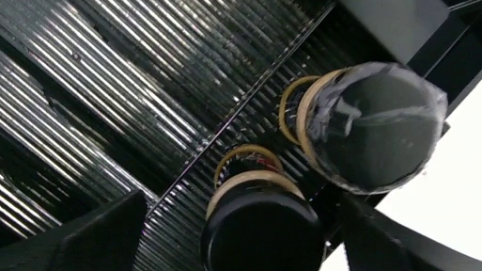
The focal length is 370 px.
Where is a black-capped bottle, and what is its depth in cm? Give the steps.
Pixel: (264, 248)
Endpoints: (203, 264), (303, 196)
Span in the image = √((303 − 203)² + (264 − 196)²) = 121 px
Physical span ≈ 3.7 cm
Depth = focal length × physical span ÷ span in the image = 370 × 3.7 ÷ 121 = 11.3 cm
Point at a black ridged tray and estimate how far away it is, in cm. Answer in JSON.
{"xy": [97, 68], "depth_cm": 19.9}
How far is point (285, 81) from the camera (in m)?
0.207
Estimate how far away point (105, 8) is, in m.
0.194
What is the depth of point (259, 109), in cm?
20.9
